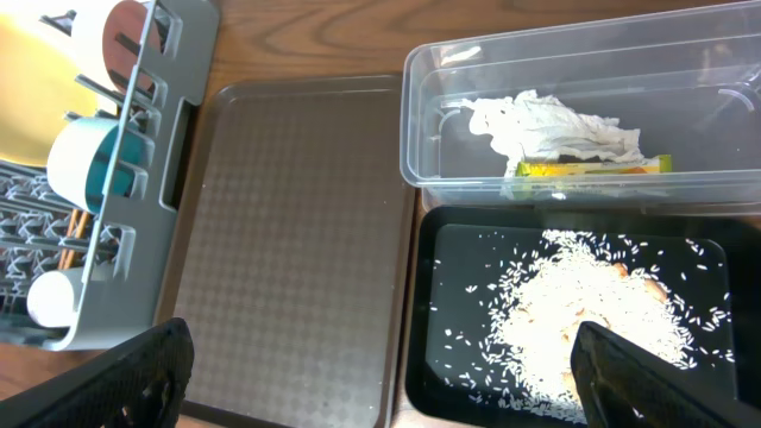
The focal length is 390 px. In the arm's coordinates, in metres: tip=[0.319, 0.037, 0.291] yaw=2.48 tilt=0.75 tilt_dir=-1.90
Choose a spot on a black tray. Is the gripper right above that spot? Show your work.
Black tray: pixel (440, 400)
Where the gripper would land: (468, 329)
Offset right in the image ≈ -0.029 m
Offset up in the image ≈ -0.063 m
Image right, in the arm's axes = (cos(yaw), sin(yaw)) = (cos(2.48), sin(2.48)) = (-0.789, 0.614)
Image up, in the arm's axes = (-sin(yaw), cos(yaw)) = (-0.614, -0.789)
Move = offset right × image right + offset up × image up = -0.029 × (-0.789, 0.614) + (-0.063) × (-0.614, -0.789) = (0.062, 0.032) m
Goal = tip + move = (0.319, 0.037) + (0.062, 0.032) = (0.381, 0.069) m
Distance to move = √(0.062² + 0.032²) = 0.070 m
Lined up (within 0.02 m)? 0.070 ≥ 0.02, so no
